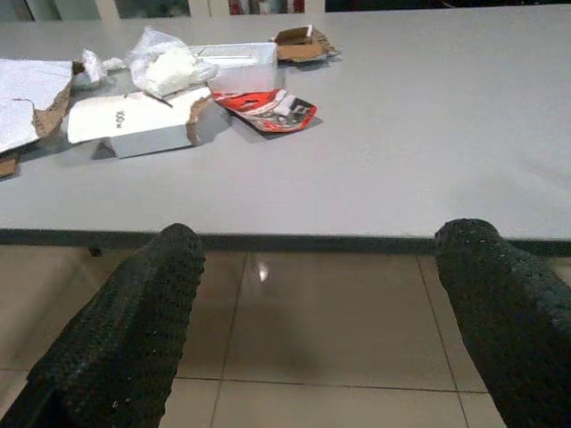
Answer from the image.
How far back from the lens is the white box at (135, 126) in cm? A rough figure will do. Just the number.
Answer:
30
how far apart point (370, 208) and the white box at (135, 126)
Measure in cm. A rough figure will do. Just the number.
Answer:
20
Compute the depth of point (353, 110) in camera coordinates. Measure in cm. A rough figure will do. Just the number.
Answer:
36
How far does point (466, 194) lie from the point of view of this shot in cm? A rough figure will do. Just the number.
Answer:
25
